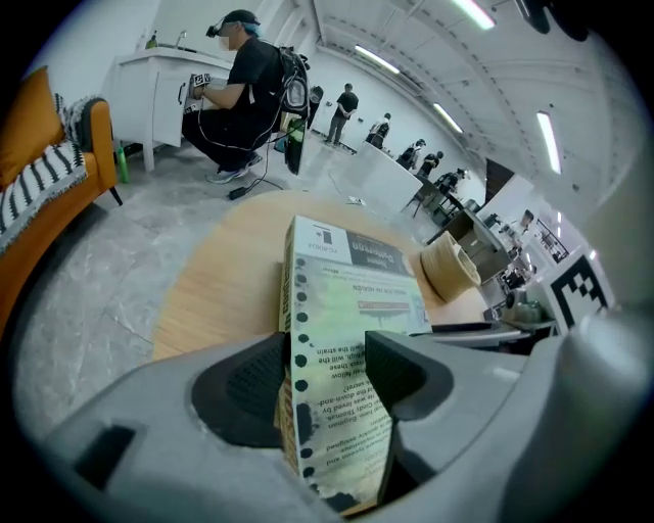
- the book seen at x=347, y=307 distance from lens: 11 cm
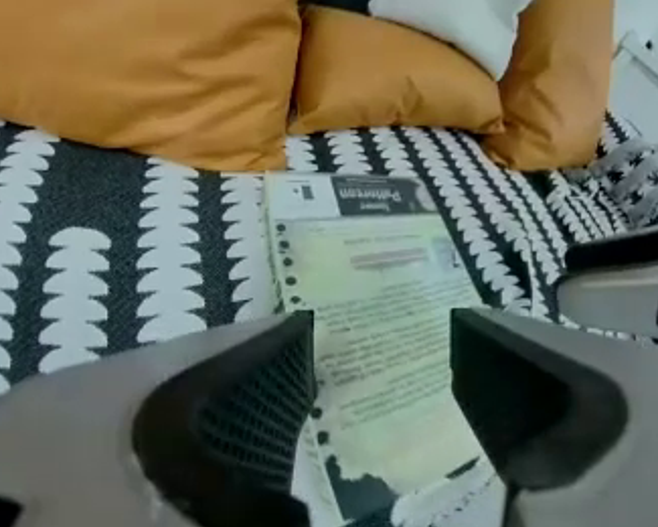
- the spot at pixel x=529, y=288 distance from lens: 32 cm
